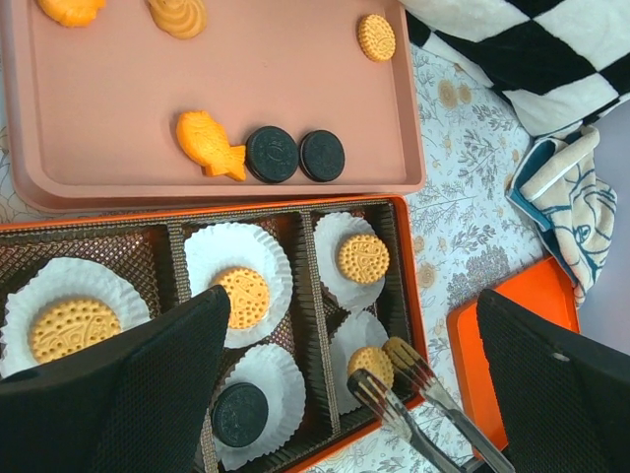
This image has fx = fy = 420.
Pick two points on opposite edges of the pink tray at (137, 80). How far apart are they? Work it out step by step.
Real size ≈ 34.8 cm
Opposite edges: (5, 105), (414, 88)
Size in pixels = sqrt((414 - 5)^2 + (105 - 88)^2) = 409 px
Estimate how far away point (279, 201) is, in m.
0.35
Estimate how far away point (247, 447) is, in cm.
32.8
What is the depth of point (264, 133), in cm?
34.1
